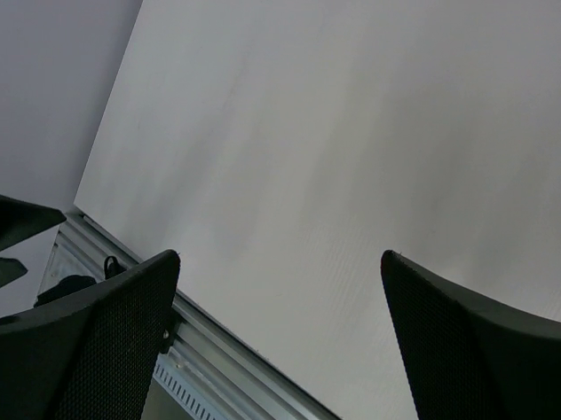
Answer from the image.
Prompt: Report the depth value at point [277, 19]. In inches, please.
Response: approx. 20.0 inches

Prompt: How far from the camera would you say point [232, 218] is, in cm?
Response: approx. 51.1 centimetres

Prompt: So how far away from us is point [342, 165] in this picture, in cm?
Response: approx. 43.1 centimetres

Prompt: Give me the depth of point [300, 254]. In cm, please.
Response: approx. 44.8 centimetres

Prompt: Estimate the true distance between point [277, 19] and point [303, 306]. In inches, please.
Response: approx. 16.1 inches

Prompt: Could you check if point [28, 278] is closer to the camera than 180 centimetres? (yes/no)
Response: yes

